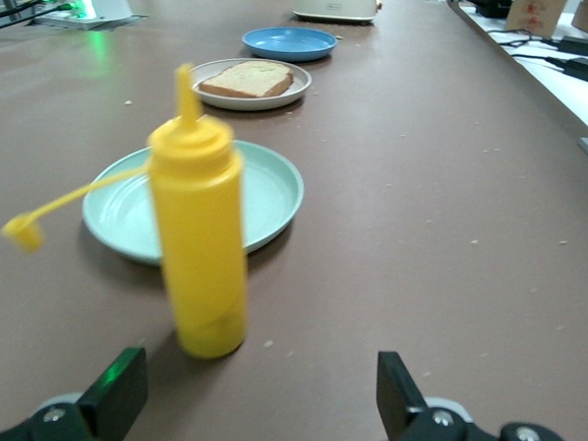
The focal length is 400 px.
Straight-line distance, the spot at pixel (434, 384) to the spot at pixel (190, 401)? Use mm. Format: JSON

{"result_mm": 152}

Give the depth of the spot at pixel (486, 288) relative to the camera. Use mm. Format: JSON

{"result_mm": 319}

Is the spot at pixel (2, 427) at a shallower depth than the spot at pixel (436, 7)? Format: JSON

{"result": true}

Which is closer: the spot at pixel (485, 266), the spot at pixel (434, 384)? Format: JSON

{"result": "spot at pixel (434, 384)"}

